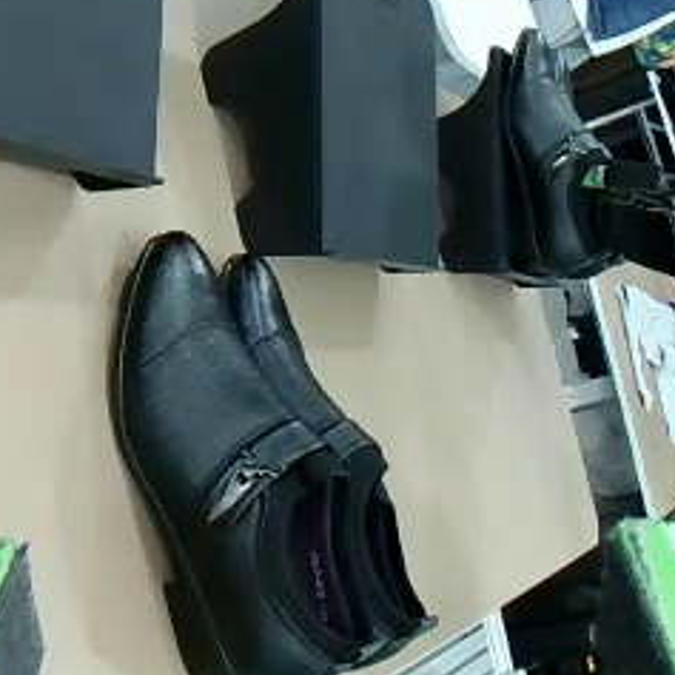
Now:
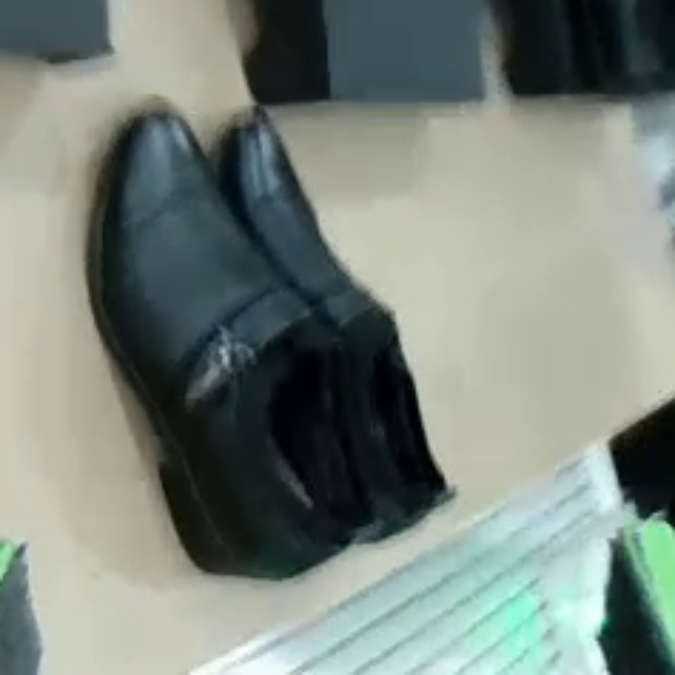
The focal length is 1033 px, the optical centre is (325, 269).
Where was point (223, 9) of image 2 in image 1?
[221, 154]
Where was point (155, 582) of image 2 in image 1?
out of view
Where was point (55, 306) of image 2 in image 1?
[80, 416]
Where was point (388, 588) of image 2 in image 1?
out of view
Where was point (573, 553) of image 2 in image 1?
out of view
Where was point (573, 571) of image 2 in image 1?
out of view
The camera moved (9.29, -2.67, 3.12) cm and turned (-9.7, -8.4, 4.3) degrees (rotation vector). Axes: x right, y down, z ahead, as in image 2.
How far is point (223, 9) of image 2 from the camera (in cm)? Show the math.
Match in image 1: (221, 154)
Lens distortion: small
Corrected for the turn = (221, 154) rotated by (9.7, 8.4, -4.3) degrees = (357, -25)
Disparity in x = 357 - 223 = 134 px
Pixels from centre = 357 - 325 = 32 px
Depth = (focal length * move right - pixels from centre * move ahead) / disparity = (1033 * 9.29 - 32 * 3.12) / 134 = (9596.57 - 99.84) / 134 = 9496.73 / 134 = 70.9 cm
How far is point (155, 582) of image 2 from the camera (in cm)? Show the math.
Match in image 1: out of view, so can't triangulate
Depth ~ 52.0 cm
